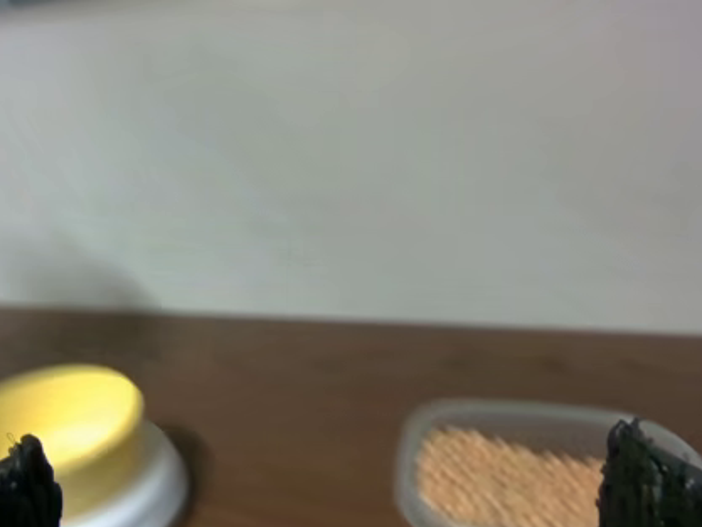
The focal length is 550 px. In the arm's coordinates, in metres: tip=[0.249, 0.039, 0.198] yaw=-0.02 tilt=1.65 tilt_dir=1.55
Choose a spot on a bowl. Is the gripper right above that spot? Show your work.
Bowl: pixel (74, 403)
Spot straight below the gripper: below the picture
Offset right in the picture ≈ -0.186 m
Offset up in the picture ≈ 0.262 m
Picture right, in the arm's axes = (cos(yaw), sin(yaw)) = (cos(-0.02), sin(-0.02)) = (1.000, -0.020)
Picture up, in the arm's axes = (-sin(yaw), cos(yaw)) = (0.020, 1.000)
Move = offset right × picture right + offset up × picture up = -0.186 × (1.000, -0.020) + 0.262 × (0.020, 1.000) = (-0.181, 0.266) m
New position = tip + move = (0.249, 0.039) + (-0.181, 0.266) = (0.068, 0.305) m
Distance to move = √((-0.181)² + 0.266²) = 0.322 m
Lined up (within 0.02 m)? 0.322 ≥ 0.02, so no
